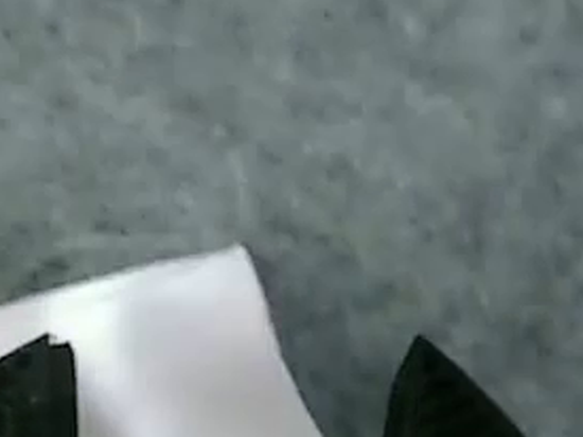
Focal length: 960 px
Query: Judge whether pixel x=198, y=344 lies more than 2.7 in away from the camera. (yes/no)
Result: yes
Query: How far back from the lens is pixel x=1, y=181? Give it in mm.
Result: 132 mm
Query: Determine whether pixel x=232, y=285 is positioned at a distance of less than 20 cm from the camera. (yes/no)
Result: yes
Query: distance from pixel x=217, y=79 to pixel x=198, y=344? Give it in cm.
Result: 3.8 cm
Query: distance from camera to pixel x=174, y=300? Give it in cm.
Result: 13.9 cm
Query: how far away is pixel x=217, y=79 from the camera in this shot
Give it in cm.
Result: 13.2 cm
